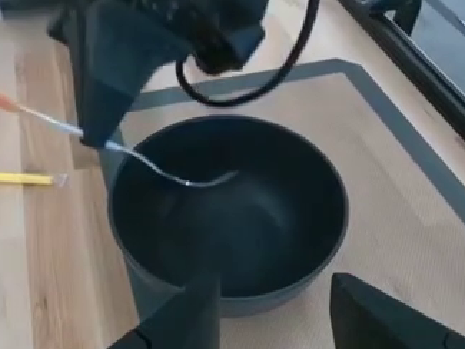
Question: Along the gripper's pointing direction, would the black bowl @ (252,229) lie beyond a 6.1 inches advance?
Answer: yes

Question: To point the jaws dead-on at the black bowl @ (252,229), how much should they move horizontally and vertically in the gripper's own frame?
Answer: 0.2 inches to the right, 3.1 inches down

